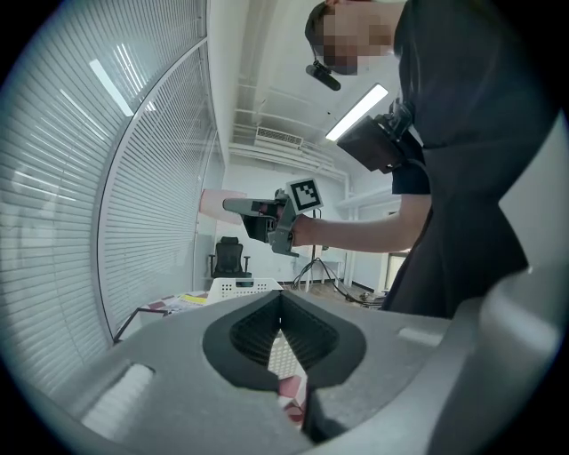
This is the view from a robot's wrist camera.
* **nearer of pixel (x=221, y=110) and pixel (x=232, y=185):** Pixel (x=221, y=110).
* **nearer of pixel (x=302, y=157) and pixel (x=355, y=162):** Pixel (x=302, y=157).
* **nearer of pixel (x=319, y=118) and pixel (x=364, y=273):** Pixel (x=319, y=118).
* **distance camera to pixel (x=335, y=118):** 7 ft.
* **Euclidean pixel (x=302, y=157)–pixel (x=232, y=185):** 5 ft.
